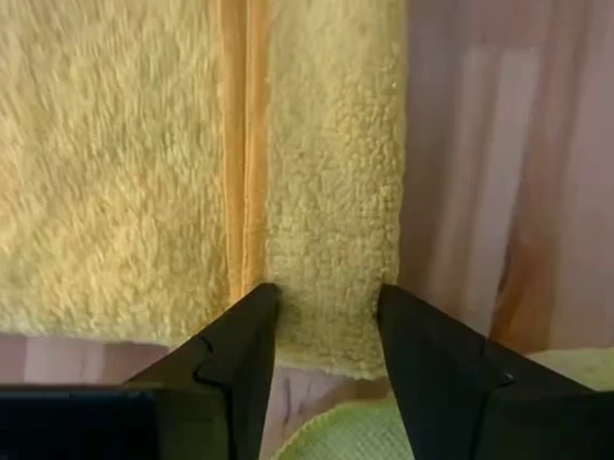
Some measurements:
If the yellow towel @ column 145, row 145 were picked up and set down at the green towel @ column 358, row 432, it would have traveled across the image to the right.
The vertical direction in the picture that takes the green towel @ column 358, row 432 to the yellow towel @ column 145, row 145 is up.
